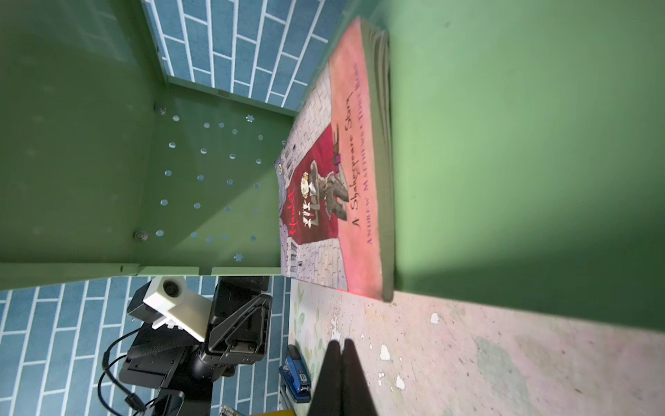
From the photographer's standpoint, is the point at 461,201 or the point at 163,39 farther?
the point at 163,39

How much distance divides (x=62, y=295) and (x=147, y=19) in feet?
2.28

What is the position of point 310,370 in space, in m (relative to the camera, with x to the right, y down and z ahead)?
(-0.061, 0.317, 0.524)

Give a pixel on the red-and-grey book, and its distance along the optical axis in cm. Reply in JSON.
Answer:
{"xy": [334, 187], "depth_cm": 14.6}

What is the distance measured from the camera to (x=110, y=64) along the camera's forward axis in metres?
0.17

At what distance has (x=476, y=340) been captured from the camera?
0.646 ft

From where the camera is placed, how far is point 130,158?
0.691 ft

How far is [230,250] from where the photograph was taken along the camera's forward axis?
0.27m

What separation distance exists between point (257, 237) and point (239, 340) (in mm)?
105

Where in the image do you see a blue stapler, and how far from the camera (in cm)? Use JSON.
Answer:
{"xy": [297, 374], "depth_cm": 53.0}

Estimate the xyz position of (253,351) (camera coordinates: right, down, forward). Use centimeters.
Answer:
(-9.4, 13.8, 26.0)

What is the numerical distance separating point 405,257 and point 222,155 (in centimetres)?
26.0

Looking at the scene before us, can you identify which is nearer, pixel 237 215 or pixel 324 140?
pixel 324 140

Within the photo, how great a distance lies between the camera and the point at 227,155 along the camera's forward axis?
283 millimetres

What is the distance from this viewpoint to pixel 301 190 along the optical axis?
210mm

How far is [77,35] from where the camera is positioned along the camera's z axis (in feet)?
0.47

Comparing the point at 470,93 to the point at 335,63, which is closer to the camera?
the point at 470,93

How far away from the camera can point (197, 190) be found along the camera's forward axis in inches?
10.36

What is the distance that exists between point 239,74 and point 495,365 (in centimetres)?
63.6
